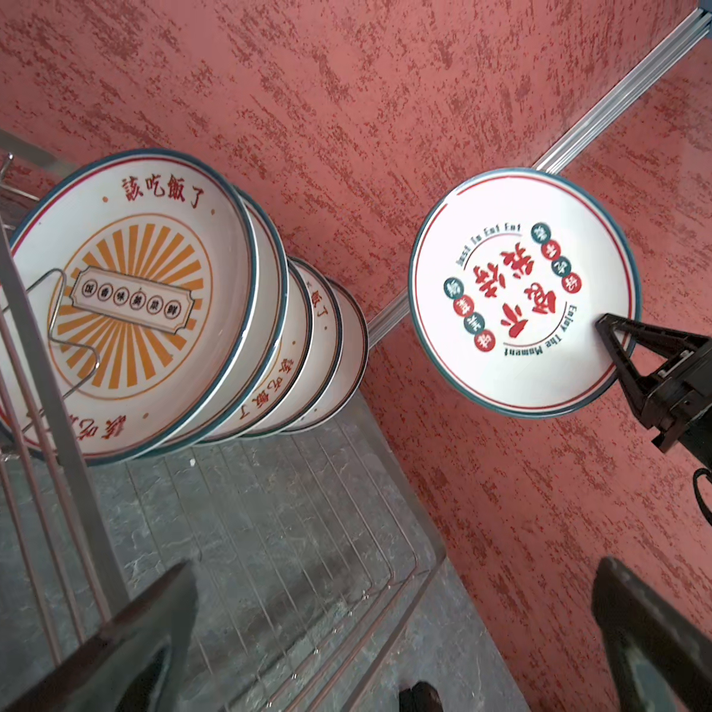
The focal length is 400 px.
### Looking at this image, is the gripper to the left of the dish rack at [298, 523]? Return a boolean.
false

### Which direction in the image, down or up, should the pale plate at [353, 324] be moved toward the dish rack at [298, 523]?
down

### Is the pale plate at [353, 324] currently positioned right of the claw? Return a boolean.
false

